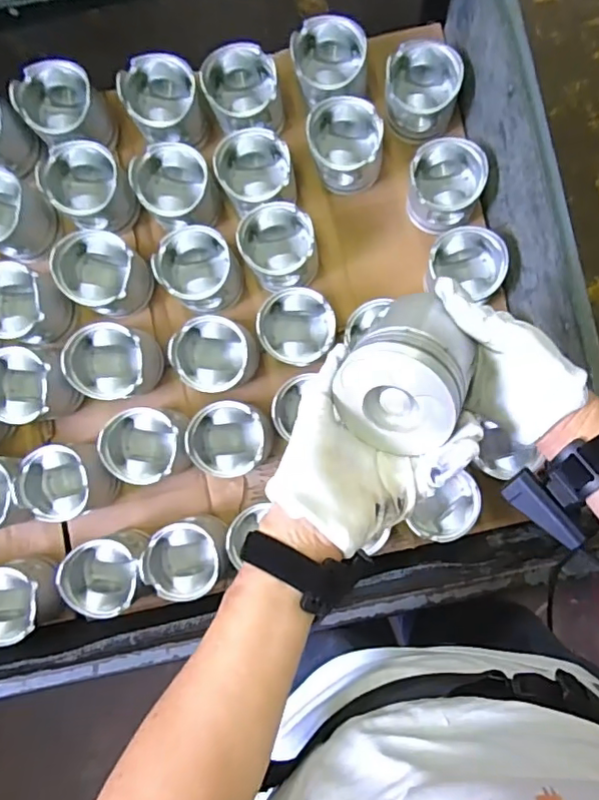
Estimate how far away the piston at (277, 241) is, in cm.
72.6
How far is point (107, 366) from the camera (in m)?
0.667
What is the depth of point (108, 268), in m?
0.670
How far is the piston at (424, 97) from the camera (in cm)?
73.1
